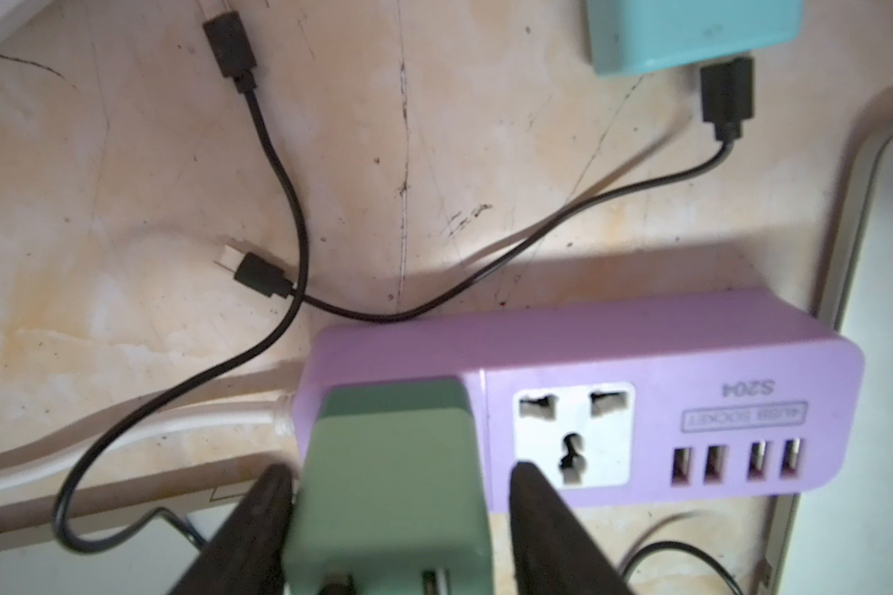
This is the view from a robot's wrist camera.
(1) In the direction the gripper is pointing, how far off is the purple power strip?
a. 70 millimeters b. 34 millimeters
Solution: b.
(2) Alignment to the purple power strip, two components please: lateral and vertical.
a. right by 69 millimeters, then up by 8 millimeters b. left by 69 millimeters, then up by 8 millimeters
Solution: a.
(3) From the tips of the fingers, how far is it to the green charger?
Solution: 15 millimeters
